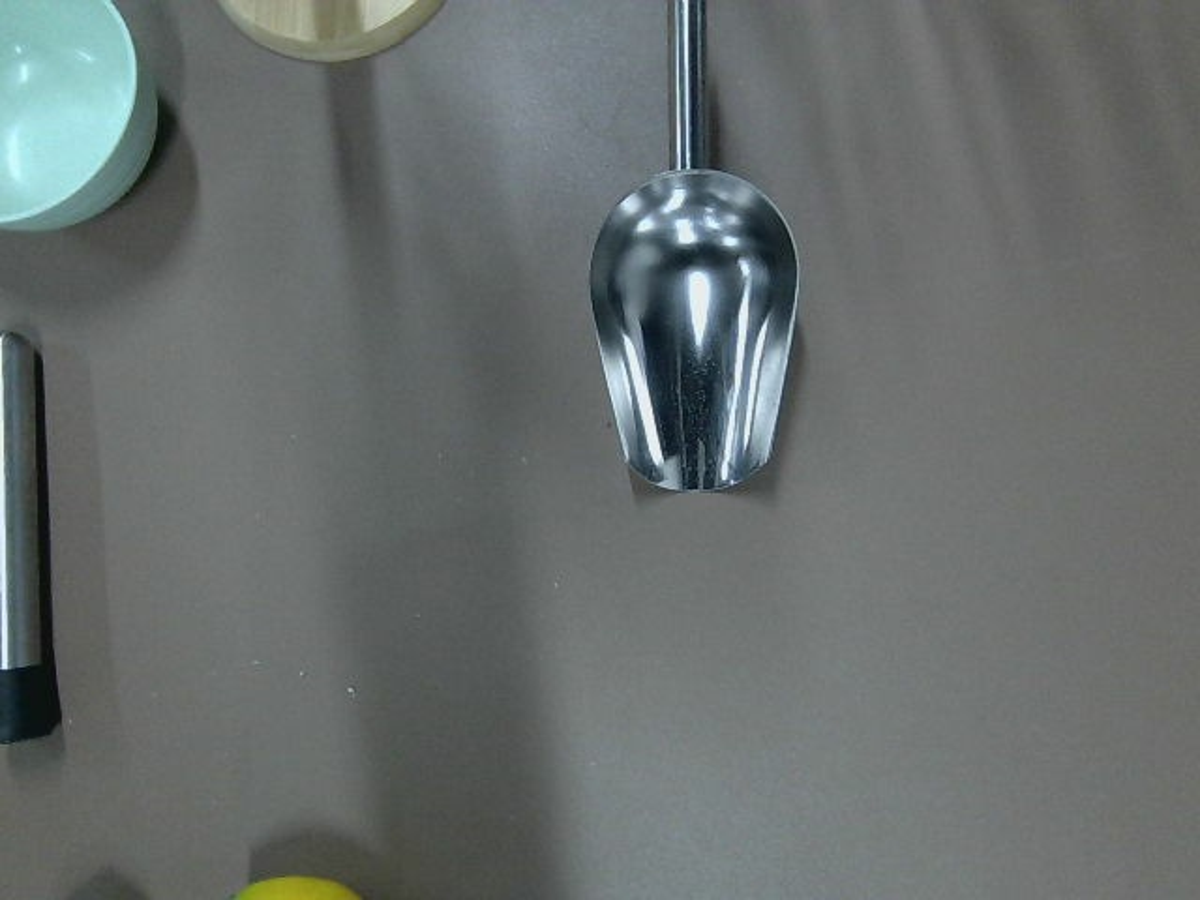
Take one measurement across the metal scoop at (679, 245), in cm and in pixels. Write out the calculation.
True size ≈ 9.0 cm
Opposite edges: (597, 245), (794, 245)
Size in the image = 794 - 597 = 197 px
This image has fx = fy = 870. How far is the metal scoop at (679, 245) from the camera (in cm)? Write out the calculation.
Depth = focal length × true size / size in the image = 870 × 9.0 / 197 = 39.7 cm
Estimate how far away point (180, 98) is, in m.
0.474
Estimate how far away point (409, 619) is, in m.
0.431
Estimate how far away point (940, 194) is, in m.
0.432
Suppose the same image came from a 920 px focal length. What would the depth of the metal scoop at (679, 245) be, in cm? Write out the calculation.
Depth = focal length × true size / size in the image = 920 × 9.0 / 197 = 42.0 cm
